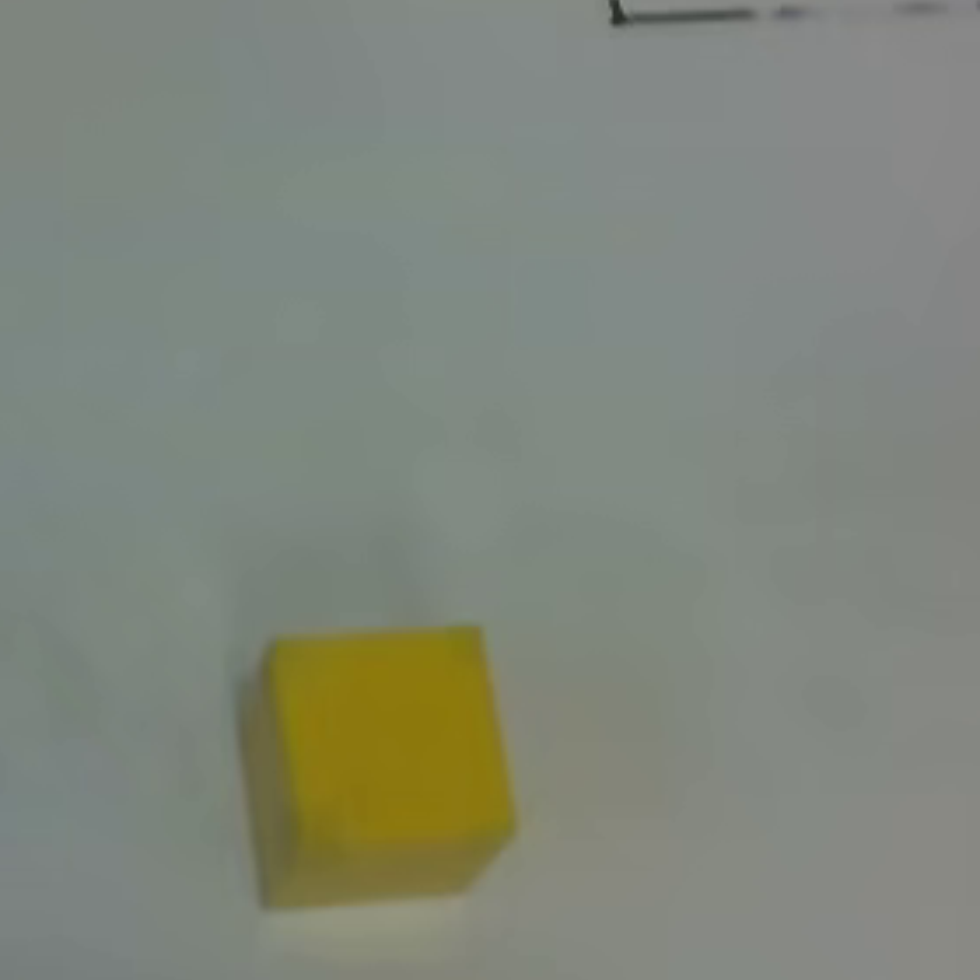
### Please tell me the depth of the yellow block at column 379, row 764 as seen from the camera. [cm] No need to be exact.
Approx. 37 cm

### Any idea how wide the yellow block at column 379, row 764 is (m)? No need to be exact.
Approx. 0.05 m

